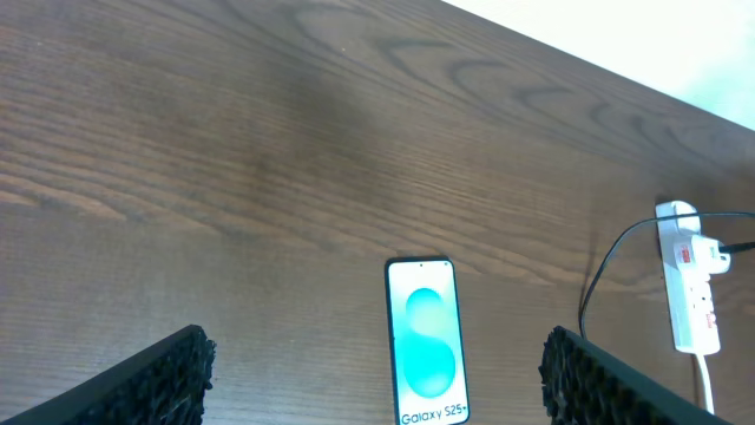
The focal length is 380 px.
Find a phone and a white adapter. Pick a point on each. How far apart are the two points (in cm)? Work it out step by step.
Phone: pixel (431, 393), depth ≈ 36.0 cm
White adapter: pixel (693, 259), depth ≈ 48.5 cm
Difference in the image plane ≈ 37.0 cm
Depth difference = 48.5 − 36.0 = 12.5 cm
Distance = √(difference in the image plane² + depth difference²) = √(37.0² + 12.5²) = 39.1 cm
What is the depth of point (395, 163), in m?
0.415
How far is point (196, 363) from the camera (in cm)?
8.9
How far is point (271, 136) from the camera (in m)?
0.371
